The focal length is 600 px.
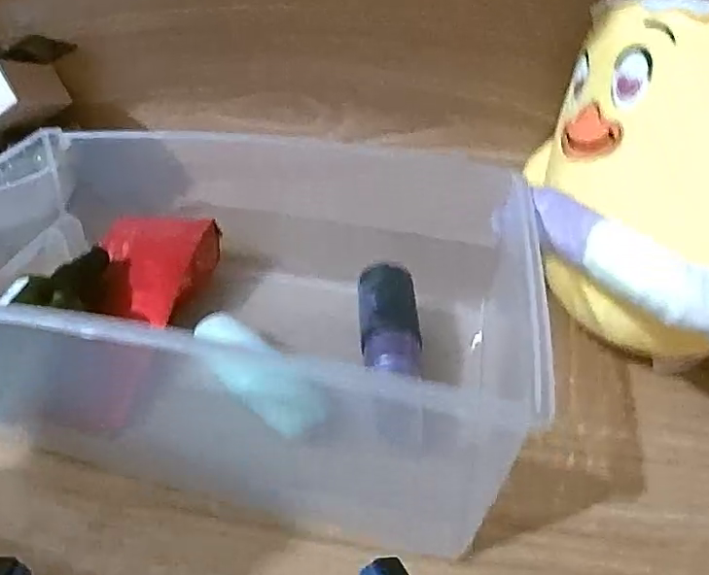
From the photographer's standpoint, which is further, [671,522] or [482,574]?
[671,522]

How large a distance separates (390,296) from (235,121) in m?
0.187

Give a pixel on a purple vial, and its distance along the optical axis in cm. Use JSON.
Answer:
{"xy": [386, 319], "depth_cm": 24.8}

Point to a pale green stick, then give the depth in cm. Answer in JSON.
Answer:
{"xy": [261, 378], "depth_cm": 15.6}

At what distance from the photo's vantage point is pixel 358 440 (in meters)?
0.162

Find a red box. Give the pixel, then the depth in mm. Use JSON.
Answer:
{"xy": [158, 260], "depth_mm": 280}

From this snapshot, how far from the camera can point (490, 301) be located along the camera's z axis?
295 mm

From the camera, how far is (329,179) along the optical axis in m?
0.293

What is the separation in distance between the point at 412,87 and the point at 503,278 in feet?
0.495

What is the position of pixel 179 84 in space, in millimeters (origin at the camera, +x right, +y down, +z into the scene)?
(-105, -137, 368)

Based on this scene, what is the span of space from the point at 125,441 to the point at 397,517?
0.096 meters

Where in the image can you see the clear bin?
(413, 464)

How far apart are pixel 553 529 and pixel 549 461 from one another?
33mm

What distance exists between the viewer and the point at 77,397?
0.593ft

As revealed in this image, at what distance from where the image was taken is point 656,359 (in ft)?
0.934

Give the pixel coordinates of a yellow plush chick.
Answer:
(689, 185)

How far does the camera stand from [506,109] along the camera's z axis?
361 millimetres

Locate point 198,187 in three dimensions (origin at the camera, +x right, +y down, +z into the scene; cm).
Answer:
(-7.9, -5.4, 30.8)

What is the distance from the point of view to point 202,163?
298 mm

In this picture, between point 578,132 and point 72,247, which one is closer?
point 578,132

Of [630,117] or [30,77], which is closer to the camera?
[630,117]

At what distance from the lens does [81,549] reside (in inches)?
6.90
